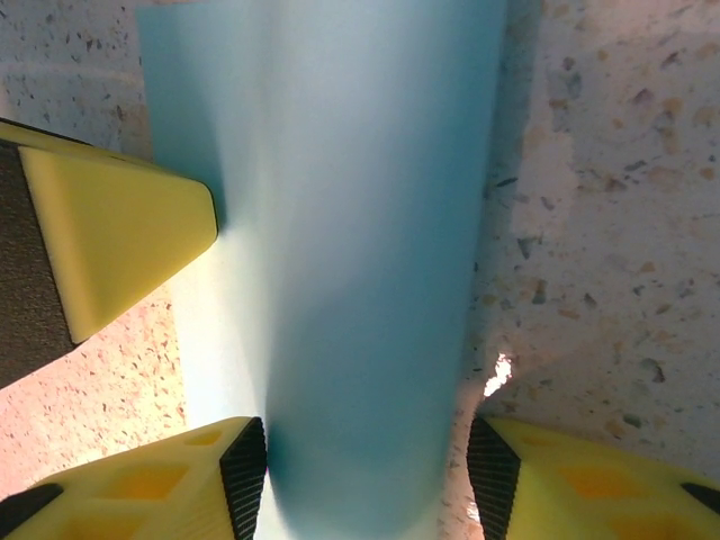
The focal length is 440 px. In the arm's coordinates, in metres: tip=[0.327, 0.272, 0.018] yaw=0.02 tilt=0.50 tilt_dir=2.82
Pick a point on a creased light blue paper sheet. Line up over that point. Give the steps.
Creased light blue paper sheet: pixel (331, 118)
Going straight down, the gripper lands at: (369, 436)
Offset right in the picture: about -0.009 m
Offset up in the picture: about 0.064 m
Picture right, in the arm's axes = (cos(yaw), sin(yaw)) = (cos(0.02), sin(0.02)) = (1.000, 0.020)
Picture up, in the arm's axes = (-sin(yaw), cos(yaw)) = (-0.020, 1.000)
Move = offset right * picture right + offset up * picture up = -0.009 * (1.000, 0.020) + 0.064 * (-0.020, 1.000) = (-0.010, 0.064) m
Target = tip + move = (0.327, 0.272) + (-0.010, 0.064) = (0.317, 0.336) m
Distance to move = sqrt((-0.010)^2 + 0.064^2) = 0.065 m
Lined up already (within 0.02 m)? 0.065 >= 0.02, so no
